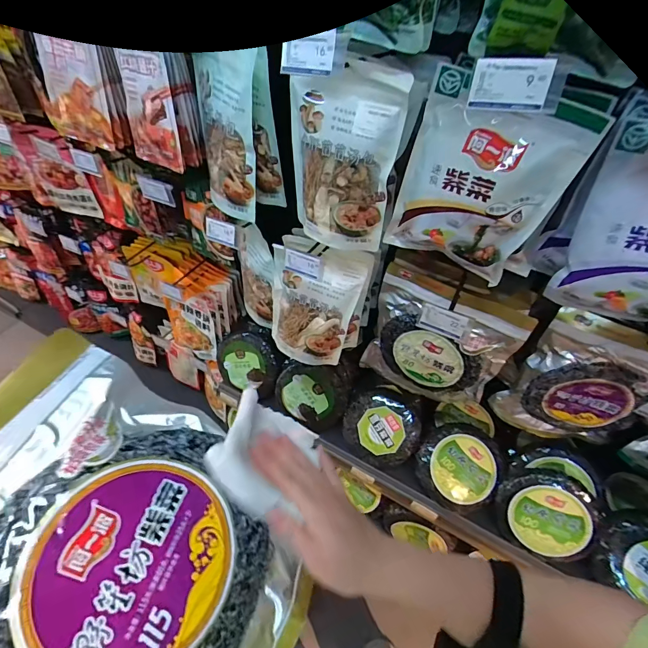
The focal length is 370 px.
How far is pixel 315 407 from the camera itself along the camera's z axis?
1040 millimetres

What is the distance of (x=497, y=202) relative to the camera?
498mm

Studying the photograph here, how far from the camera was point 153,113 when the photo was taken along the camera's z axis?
66.2cm

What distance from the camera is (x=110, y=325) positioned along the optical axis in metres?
1.651

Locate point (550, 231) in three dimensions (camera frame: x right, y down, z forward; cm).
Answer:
(34.3, -14.0, 55.9)

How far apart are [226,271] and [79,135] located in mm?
450

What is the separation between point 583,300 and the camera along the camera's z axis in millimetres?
543

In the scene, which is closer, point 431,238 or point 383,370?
point 431,238

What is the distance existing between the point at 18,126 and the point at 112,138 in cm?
42.8

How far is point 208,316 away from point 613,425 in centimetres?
102.9

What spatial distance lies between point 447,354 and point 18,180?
149.8cm

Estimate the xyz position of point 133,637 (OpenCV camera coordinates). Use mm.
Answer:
(-132, 217, 255)

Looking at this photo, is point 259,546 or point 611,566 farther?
point 611,566

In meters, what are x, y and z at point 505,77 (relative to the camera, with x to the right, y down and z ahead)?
(0.165, -0.224, 0.335)

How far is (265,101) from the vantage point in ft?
1.908

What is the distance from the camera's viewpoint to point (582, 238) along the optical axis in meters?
0.499

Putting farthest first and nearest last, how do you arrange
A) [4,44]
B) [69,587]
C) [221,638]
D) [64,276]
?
[64,276] → [4,44] → [221,638] → [69,587]

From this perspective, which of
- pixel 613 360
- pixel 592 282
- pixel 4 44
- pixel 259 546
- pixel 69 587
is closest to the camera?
pixel 69 587

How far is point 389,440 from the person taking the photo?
1.011 metres

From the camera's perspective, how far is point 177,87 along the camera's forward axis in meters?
0.630

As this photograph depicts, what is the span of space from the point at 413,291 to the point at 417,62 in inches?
14.48

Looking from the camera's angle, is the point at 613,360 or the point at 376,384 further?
the point at 376,384

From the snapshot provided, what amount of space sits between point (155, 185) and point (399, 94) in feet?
1.625
